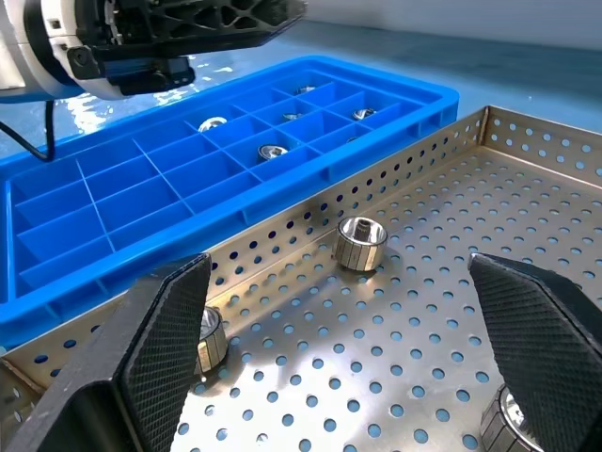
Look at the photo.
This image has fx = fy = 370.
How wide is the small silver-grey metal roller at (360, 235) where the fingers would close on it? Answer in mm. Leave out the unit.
31
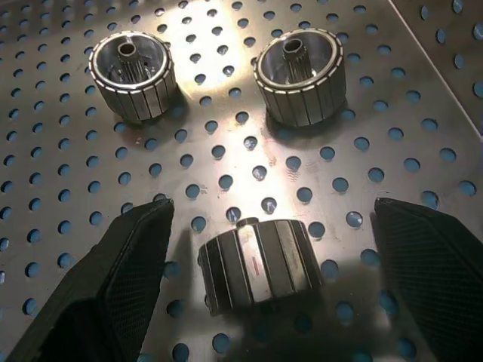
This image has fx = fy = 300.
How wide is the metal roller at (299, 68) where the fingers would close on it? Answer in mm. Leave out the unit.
33
